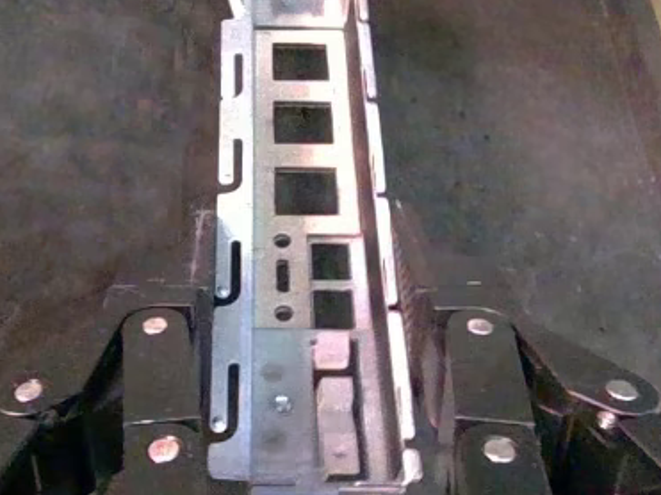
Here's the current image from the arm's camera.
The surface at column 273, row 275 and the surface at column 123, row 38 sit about 9.1 cm from each other.
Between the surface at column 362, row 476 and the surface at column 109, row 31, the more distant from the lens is the surface at column 109, row 31.
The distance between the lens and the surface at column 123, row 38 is 20.9 cm.
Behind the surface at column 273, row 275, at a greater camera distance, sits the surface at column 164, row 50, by 5.4 cm.
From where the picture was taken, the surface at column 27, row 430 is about 9.6 cm away.
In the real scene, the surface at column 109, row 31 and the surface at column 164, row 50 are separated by 1.7 cm, point to point.
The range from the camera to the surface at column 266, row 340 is 15.7 cm.
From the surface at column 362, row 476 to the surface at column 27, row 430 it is 7.0 cm.
